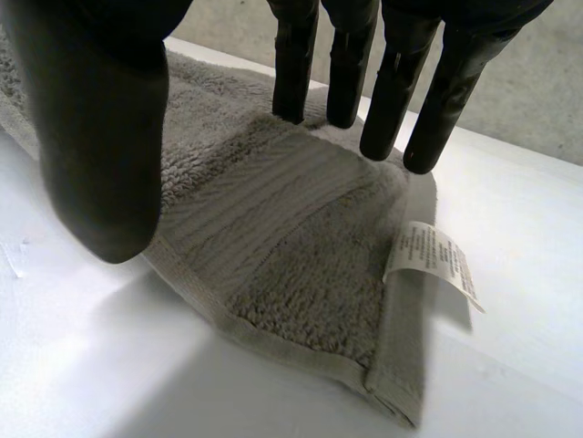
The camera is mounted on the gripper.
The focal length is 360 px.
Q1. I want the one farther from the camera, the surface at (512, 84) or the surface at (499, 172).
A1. It would be the surface at (512, 84).

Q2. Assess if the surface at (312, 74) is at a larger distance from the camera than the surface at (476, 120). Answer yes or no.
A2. yes

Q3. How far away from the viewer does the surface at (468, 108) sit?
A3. Looks like 57.7 cm.

